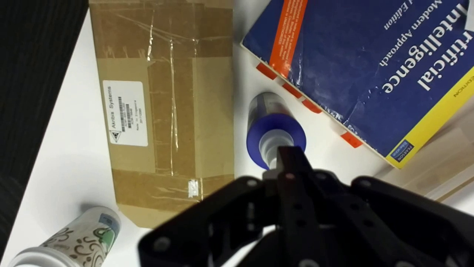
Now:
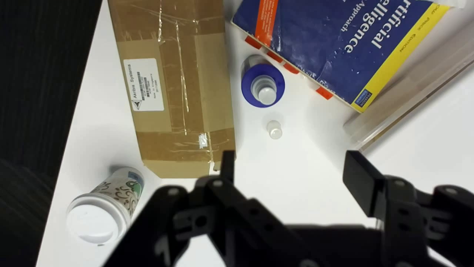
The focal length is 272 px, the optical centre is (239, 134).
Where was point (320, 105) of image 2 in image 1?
[345, 153]
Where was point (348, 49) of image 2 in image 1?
[386, 89]
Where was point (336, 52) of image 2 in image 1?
[371, 91]
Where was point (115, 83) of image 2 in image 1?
[95, 106]
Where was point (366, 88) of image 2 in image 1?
[406, 139]
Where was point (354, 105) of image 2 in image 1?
[389, 159]
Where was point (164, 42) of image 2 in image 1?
[153, 63]
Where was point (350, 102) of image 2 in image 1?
[385, 155]
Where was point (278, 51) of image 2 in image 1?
[297, 84]
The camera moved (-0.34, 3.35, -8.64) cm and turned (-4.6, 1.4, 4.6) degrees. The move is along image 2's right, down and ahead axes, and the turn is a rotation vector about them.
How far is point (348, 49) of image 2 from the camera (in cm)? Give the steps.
In image 1: (386, 89)
Lens distortion: small
With the camera's turn undone = (386, 89) rotated by (4.6, -1.4, -4.6) degrees = (375, 55)
Shift in x = 375 − 348 = 27 px
Pixels from centre = 375 − 239 = 136 px
Depth = (focal length × move right − pixels from centre × move ahead) ÷ shift = (272 × (-0.34) − 136 × (-8.64)) ÷ 27 = (-92.48 − (-1175.04)) ÷ 27 = 1082.56 ÷ 27 = 40.1 cm
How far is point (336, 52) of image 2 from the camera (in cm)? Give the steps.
In image 1: (371, 91)
Lens distortion: small
With the camera's turn undone = (371, 91) rotated by (4.6, -1.4, -4.6) degrees = (360, 59)
Shift in x = 360 − 336 = 24 px
Pixels from centre = 360 − 239 = 121 px
Depth = (focal length × move right − pixels from centre × move ahead) ÷ shift = (272 × (-0.34) − 121 × (-8.64)) ÷ 24 = (-92.48 − (-1045.44)) ÷ 24 = 952.96 ÷ 24 = 39.7 cm
